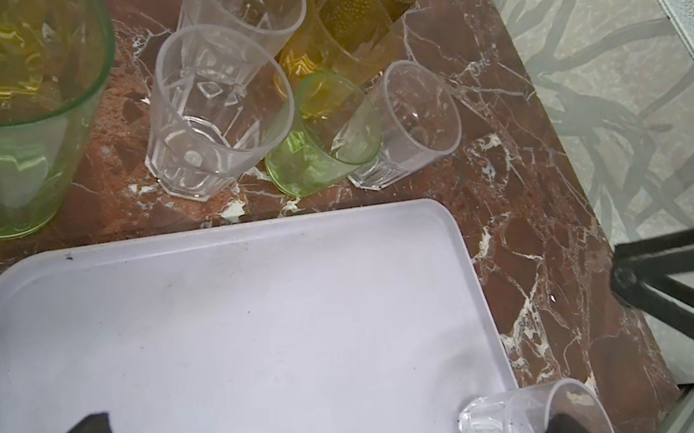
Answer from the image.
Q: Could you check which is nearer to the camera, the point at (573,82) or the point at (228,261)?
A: The point at (228,261)
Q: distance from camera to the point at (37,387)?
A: About 22.1 cm
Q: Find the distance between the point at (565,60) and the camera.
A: About 71.1 cm
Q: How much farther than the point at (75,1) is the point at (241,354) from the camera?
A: About 12.2 cm
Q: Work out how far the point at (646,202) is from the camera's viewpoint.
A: About 65.8 cm
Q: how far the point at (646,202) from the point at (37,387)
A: About 75.9 cm
